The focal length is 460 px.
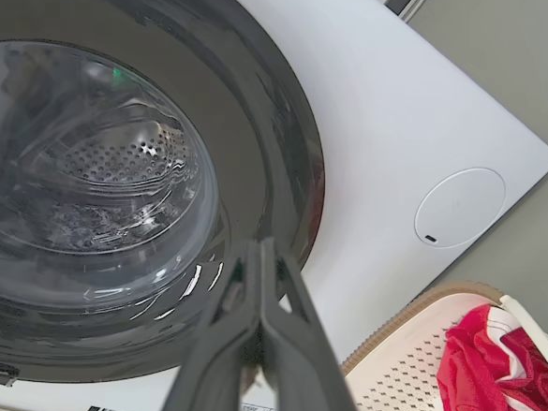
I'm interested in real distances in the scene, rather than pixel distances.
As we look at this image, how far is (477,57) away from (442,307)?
44.4 cm

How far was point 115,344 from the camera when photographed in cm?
55.0

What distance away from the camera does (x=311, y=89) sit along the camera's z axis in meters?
0.42

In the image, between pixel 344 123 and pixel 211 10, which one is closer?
pixel 211 10

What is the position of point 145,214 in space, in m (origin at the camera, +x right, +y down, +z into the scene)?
(-0.146, 0.011, 0.522)

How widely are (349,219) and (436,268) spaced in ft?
0.53

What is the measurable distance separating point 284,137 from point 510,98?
404 mm

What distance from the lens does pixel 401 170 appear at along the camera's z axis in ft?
1.65

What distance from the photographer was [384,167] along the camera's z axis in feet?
1.62

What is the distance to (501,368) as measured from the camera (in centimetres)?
43.3

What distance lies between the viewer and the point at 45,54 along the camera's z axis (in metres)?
0.40

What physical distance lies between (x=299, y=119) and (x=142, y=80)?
138 millimetres

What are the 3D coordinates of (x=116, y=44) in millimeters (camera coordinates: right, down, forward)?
(-120, -123, 343)

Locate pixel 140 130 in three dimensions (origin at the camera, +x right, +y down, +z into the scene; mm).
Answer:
(-137, -76, 467)

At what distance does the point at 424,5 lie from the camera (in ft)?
2.88

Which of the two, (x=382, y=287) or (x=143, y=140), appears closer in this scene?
(x=143, y=140)

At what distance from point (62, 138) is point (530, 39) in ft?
2.06

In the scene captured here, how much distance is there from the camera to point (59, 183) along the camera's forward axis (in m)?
0.49

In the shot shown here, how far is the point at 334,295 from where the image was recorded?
0.60 metres

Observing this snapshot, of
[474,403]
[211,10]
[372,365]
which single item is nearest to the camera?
[211,10]

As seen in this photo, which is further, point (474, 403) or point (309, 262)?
point (309, 262)

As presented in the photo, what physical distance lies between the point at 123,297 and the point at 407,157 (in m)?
0.36

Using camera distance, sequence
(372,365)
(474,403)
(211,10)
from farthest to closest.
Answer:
(372,365) > (474,403) > (211,10)
